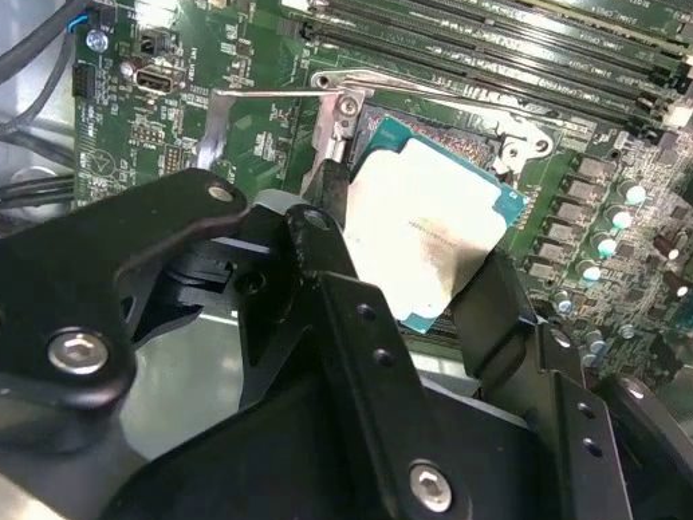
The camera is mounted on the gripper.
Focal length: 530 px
Depth to pixel (424, 347), please. (in centimeters) -> The camera's distance to pixel (424, 347) comes out to 27.3 centimeters.
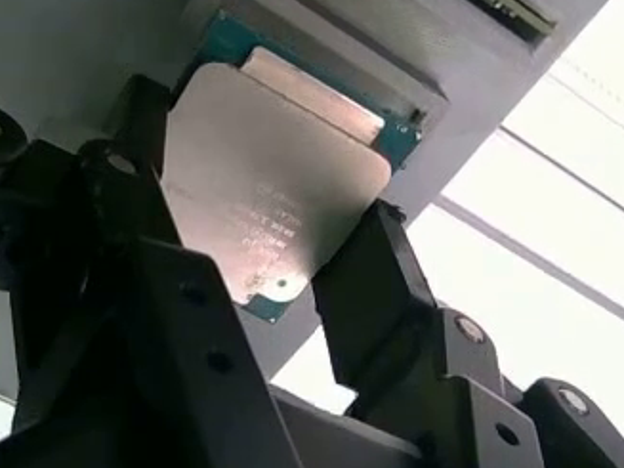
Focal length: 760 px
Depth to pixel (621, 295), please. (in centimeters) -> The camera's distance to pixel (621, 295) comes out to 21.6 centimeters.
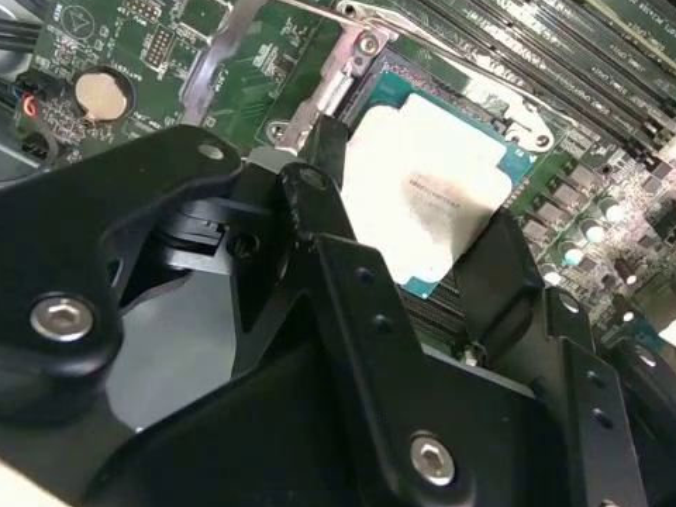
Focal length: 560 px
Depth to pixel (341, 316), please. (in centimeters) -> The camera's distance to pixel (341, 316) comes out to 7.7 centimeters.
